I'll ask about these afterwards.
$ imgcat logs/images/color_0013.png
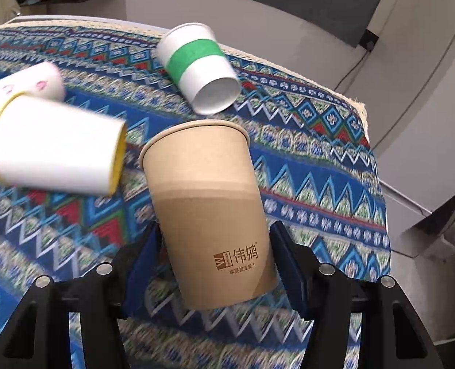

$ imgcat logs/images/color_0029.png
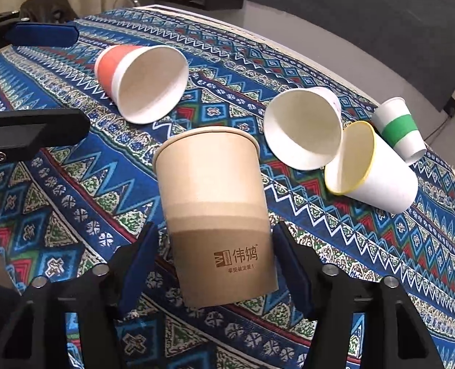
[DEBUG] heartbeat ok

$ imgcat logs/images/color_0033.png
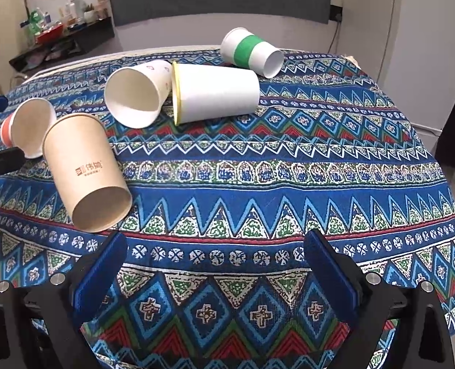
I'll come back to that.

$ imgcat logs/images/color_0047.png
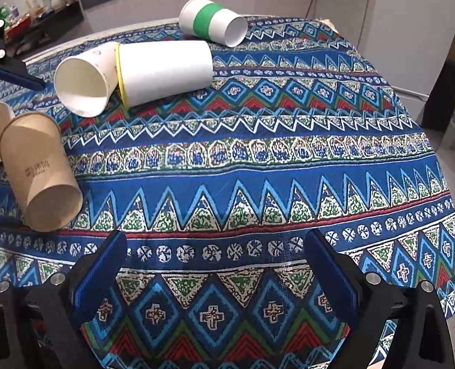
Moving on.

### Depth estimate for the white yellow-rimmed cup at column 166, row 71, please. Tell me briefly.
Around 18.0 centimetres.

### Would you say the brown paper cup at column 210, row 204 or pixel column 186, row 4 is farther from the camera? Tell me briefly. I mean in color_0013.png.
Pixel column 186, row 4 is more distant.

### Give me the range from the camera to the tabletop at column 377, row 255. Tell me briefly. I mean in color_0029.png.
I'd estimate 17.3 centimetres.

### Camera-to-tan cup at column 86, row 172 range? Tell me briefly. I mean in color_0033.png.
13.1 centimetres.

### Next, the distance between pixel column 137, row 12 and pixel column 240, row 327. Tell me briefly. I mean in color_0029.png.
Straight line: 64.8 centimetres.

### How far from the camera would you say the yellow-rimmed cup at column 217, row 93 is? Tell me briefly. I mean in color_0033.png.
Roughly 21.2 centimetres from the viewpoint.

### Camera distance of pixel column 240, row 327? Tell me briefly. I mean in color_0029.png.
12.3 centimetres, roughly.

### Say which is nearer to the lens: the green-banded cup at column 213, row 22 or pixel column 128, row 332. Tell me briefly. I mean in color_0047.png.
Looks like pixel column 128, row 332.

